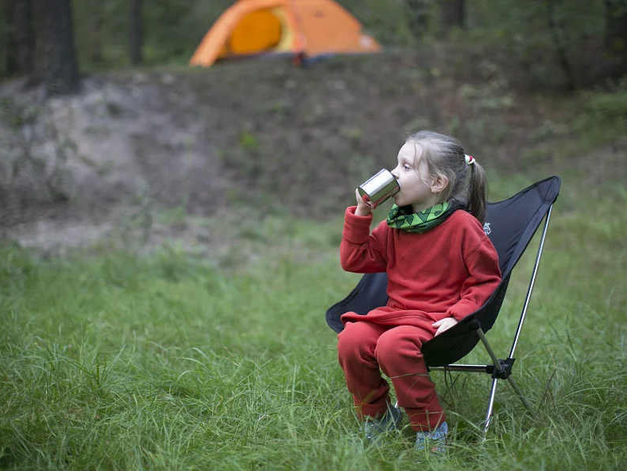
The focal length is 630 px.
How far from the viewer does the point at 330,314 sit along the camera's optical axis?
2.49m

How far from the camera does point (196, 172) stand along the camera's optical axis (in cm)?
722

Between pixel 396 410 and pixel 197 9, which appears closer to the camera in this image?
pixel 396 410

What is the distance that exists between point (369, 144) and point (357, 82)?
150 centimetres

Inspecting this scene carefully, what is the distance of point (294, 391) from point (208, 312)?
148cm

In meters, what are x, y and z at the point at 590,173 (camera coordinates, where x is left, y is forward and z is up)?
(-2.86, 6.49, 0.64)

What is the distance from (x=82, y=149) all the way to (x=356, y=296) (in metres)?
5.36

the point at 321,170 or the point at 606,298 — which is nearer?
the point at 606,298

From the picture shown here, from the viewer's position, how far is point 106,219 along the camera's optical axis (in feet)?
19.7

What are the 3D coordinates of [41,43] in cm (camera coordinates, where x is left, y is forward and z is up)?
(315, 741, 222)

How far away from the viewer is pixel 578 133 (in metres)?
7.41

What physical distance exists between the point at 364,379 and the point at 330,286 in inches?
91.0

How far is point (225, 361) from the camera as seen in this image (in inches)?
117

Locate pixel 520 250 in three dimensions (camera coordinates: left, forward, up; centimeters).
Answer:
(-75, 230, -5)

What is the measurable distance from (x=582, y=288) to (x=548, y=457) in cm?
232

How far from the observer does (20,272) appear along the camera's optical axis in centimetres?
422

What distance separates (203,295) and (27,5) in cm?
814

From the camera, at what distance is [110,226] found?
5834 mm

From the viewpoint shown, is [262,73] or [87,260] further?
[262,73]

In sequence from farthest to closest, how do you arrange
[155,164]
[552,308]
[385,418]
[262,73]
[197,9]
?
1. [197,9]
2. [262,73]
3. [155,164]
4. [552,308]
5. [385,418]

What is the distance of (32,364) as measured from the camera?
272 cm

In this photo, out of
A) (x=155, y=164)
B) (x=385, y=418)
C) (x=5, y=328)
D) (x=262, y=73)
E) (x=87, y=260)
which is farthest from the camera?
(x=262, y=73)

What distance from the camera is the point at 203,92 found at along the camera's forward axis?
27.8ft
